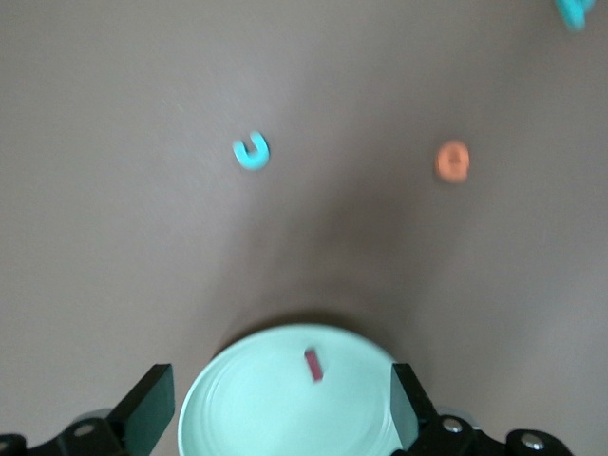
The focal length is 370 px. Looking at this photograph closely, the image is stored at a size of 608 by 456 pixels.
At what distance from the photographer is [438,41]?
271 mm

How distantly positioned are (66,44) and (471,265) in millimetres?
349

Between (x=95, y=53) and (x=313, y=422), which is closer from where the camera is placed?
(x=95, y=53)

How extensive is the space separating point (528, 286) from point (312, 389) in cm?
20.6

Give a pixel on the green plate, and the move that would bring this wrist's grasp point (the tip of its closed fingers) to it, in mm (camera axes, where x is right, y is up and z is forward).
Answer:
(284, 408), offset (-9, -89, 151)

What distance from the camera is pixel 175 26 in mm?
257

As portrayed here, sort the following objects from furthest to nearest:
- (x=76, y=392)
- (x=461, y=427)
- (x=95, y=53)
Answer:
1. (x=76, y=392)
2. (x=95, y=53)
3. (x=461, y=427)

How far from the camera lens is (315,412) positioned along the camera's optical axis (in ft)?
1.042

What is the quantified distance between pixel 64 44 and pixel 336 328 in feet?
0.960

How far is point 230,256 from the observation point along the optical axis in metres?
0.292

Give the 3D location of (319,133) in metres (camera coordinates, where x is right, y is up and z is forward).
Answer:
(0.010, 0.075, 0.278)

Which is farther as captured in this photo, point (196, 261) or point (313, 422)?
point (313, 422)

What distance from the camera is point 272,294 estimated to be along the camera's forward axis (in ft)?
0.984

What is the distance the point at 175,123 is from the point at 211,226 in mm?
80

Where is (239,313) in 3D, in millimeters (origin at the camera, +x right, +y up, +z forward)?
(-55, -67, 302)

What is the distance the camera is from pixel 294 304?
0.303 meters

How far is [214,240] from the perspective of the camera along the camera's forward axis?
0.288m

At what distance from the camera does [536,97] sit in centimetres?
28.4
